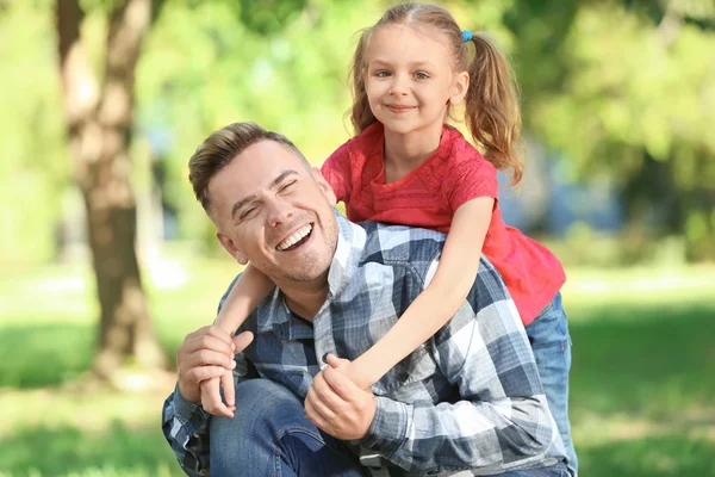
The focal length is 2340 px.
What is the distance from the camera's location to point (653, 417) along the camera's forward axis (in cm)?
1628

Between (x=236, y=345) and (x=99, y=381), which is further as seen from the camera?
(x=99, y=381)

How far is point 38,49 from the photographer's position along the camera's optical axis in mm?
43437

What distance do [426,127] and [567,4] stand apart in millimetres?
13687

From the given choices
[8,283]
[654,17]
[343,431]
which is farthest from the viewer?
[8,283]

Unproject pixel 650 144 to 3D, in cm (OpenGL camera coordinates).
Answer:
(415, 133, -3316)

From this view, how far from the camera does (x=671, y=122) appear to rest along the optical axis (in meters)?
37.5

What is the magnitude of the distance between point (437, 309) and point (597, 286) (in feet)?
112

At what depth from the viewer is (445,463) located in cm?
535

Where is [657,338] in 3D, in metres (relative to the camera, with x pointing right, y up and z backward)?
(3.17, -1.05, -24.75)

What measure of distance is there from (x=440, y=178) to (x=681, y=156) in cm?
3555

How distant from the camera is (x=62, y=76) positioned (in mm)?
19281

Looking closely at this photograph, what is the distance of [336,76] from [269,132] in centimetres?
1503

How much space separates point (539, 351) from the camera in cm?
643

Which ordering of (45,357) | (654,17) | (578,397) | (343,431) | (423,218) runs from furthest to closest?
(45,357)
(578,397)
(654,17)
(423,218)
(343,431)

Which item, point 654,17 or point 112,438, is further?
point 112,438

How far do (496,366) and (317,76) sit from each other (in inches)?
570

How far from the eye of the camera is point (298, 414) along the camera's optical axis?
5.61 m

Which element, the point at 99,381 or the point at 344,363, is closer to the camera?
the point at 344,363

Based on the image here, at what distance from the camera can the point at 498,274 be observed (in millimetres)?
5672

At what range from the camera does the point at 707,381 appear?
1919 centimetres

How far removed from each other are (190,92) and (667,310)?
908 cm

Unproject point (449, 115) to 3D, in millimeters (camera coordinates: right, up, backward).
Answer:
(266, 355, -6738)
